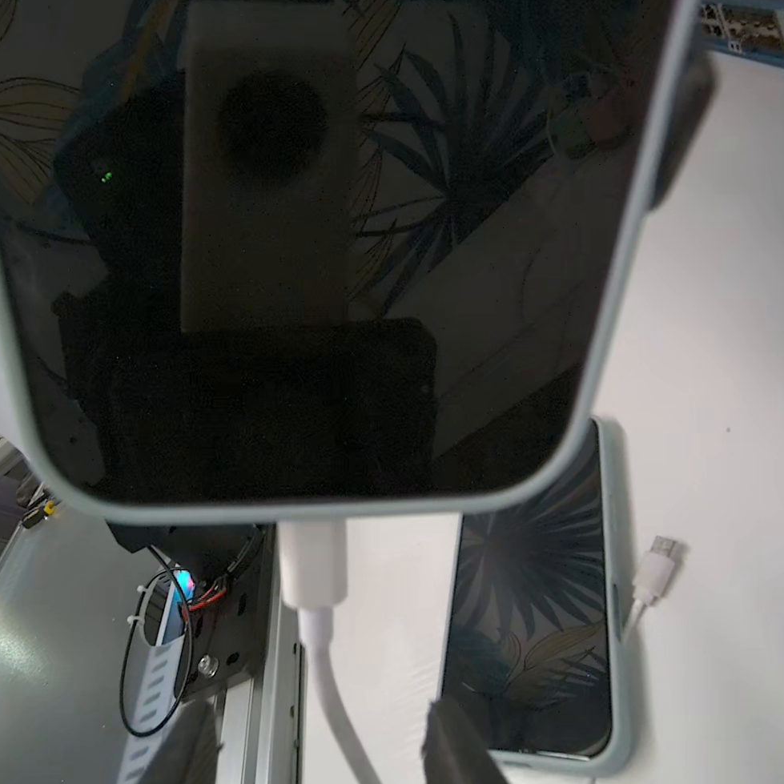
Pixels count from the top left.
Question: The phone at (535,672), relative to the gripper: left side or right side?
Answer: Right.

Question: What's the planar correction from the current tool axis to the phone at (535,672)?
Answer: Right 3.3 in, down 3.5 in.

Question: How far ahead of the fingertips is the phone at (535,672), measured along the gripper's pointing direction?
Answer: About 3.4 in.

